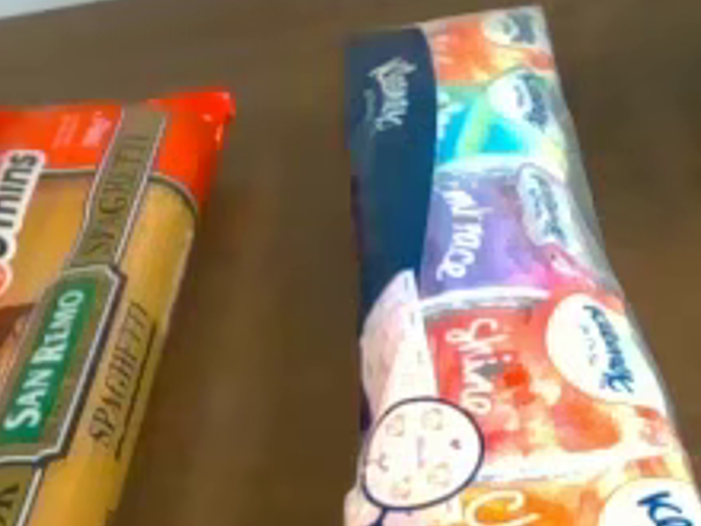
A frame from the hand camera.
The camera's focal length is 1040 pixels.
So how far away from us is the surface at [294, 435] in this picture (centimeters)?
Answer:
It's roughly 30.5 cm from the lens.
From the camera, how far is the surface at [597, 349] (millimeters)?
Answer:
Around 224 mm.
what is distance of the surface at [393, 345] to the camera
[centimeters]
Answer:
Roughly 23.8 cm.
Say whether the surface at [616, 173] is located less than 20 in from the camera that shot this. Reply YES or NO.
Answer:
YES.
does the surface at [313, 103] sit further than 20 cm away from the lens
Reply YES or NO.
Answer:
YES.
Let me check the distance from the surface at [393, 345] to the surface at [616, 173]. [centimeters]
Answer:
Around 17.3 cm.
